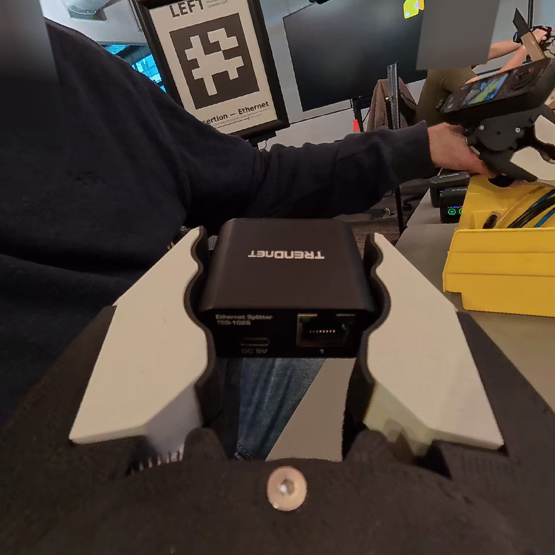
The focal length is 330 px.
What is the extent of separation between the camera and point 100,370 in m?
0.07

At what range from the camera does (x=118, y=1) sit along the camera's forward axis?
14.795 feet

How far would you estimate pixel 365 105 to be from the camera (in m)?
3.50

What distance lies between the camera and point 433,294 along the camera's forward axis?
0.10m

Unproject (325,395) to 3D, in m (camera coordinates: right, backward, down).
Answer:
(0.047, -0.317, 0.112)

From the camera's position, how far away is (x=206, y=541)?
0.05 metres

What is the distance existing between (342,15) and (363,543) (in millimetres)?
4091

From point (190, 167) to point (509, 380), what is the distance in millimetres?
433

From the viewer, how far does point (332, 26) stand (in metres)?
3.20

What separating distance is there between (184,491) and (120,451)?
1.7 cm

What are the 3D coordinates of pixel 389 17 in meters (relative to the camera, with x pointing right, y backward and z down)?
(1.062, -2.944, -2.451)

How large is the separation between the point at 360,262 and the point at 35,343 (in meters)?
0.27

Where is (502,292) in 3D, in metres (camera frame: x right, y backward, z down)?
(0.222, -0.316, 0.014)

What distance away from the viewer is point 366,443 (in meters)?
0.06

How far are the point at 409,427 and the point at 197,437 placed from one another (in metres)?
0.04

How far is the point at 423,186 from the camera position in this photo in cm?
297.5

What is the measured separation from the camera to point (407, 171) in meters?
0.45
